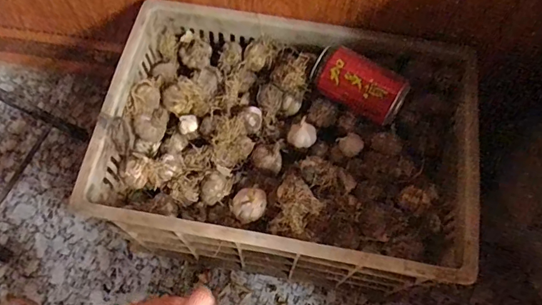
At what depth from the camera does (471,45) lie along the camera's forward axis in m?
0.549

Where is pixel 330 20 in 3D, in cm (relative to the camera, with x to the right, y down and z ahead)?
(7.8, -17.3, 58.8)

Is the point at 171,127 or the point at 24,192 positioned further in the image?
the point at 24,192

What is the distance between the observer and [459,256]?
485mm

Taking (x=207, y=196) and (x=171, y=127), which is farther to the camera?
(x=171, y=127)

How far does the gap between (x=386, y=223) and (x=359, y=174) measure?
73 millimetres

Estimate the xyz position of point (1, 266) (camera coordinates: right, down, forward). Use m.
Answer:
(-0.414, 0.175, 0.686)

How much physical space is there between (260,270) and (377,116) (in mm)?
296

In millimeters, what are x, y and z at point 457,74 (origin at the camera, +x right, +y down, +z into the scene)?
(233, -98, 563)

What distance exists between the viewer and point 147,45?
2.009 feet

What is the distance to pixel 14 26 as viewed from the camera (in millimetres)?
705

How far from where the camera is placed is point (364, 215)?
20.90 inches

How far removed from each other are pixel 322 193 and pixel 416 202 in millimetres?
110

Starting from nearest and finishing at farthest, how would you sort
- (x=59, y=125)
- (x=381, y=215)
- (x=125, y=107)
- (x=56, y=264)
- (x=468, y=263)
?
(x=468, y=263) → (x=381, y=215) → (x=125, y=107) → (x=56, y=264) → (x=59, y=125)

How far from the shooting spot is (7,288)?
669 millimetres

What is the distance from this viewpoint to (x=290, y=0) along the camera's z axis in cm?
57.3

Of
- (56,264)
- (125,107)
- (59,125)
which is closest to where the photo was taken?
(125,107)

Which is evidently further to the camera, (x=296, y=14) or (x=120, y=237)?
(x=120, y=237)

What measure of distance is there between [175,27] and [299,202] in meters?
0.312

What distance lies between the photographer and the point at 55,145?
2.500ft

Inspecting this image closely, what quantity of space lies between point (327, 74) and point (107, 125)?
272 mm

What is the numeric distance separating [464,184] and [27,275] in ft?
2.074

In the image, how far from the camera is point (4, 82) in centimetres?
81.0
